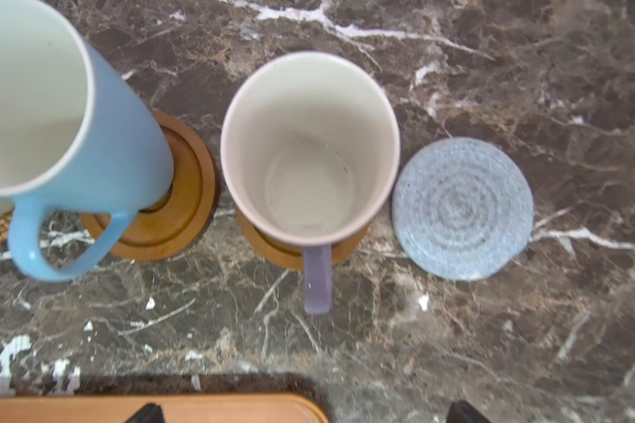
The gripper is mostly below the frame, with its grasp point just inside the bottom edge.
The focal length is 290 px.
What move in the plane at right angles to the fingers makes the tool tip face the grey-blue coaster near <461, 205> head-on? Tell me briefly.

12.4 centimeters right and 1.6 centimeters up, roughly.

How much approach distance remains between the fingertips and the light blue mug near <30, 126>? Tell me briefly.

Looks like 12.2 centimeters.

Operator check: the brown wooden coaster near <169, 223> left or right of TCP? Tell me briefly.

From what I can see, left.

Right or left: which way to slide the gripper toward the light blue mug near <30, 126>? Tell me briefly.

left

How far up or down in the gripper frame must the TCP shift to be aligned with the light blue mug near <30, 126>? Answer in a sentence.

Move 7.2 centimeters up.

How far must you still advance to be level with the grey-blue coaster near <461, 205>? Answer in a sentence.

That'd be 15.5 centimeters.

